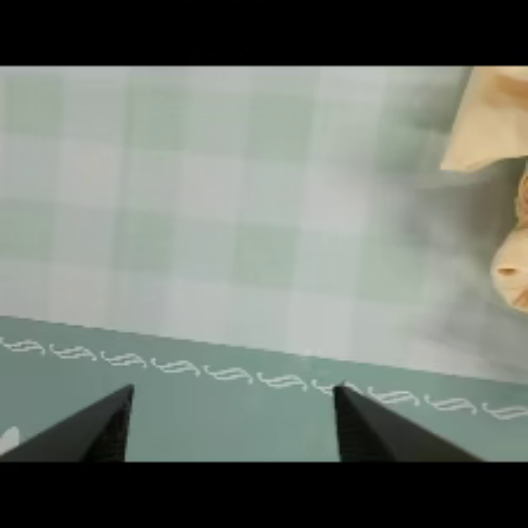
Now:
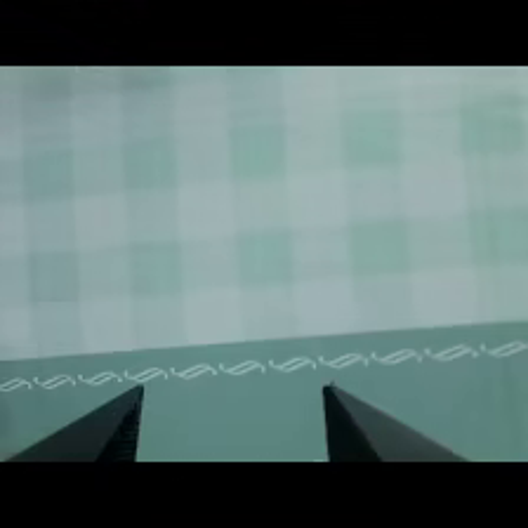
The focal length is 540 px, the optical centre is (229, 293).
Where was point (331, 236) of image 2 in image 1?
[457, 257]
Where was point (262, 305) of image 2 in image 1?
[362, 319]
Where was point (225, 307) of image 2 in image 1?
[318, 314]
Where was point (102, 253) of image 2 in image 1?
[187, 225]
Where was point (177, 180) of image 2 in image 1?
[291, 155]
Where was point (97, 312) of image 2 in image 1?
[171, 291]
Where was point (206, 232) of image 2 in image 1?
[313, 224]
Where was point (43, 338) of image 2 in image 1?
[104, 308]
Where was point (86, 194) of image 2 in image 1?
[178, 151]
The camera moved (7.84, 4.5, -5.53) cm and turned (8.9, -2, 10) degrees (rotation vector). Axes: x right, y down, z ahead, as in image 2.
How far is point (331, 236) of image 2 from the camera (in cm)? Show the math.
Match in image 1: (457, 257)
Lens distortion: small
Corrected for the turn = (457, 257) rotated by (-8.9, 2, -10) degrees = (476, 299)
Parallax in x = 476 − 331 = 145 px
Pixels from centre = 476 − 229 = 247 px
Depth = (focal length × move right − pixels from centre × move ahead) / parallax = (540 × 7.84 − 247 × (-5.53)) / 145 = (4233.6 − (-1365.91)) / 145 = 5599.51 / 145 = 38.6 cm
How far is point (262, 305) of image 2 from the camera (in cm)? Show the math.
Match in image 1: (362, 319)
Lens distortion: small
Corrected for the turn = (362, 319) rotated by (-8.9, 2, -10) degrees = (394, 379)
Parallax in x = 394 − 262 = 132 px
Pixels from centre = 394 − 229 = 165 px
Depth = (focal length × move right − pixels from centre × move ahead) / parallax = (540 × 7.84 − 165 × (-5.53)) / 132 = (4233.6 − (-912.45)) / 132 = 5146.05 / 132 = 39.0 cm
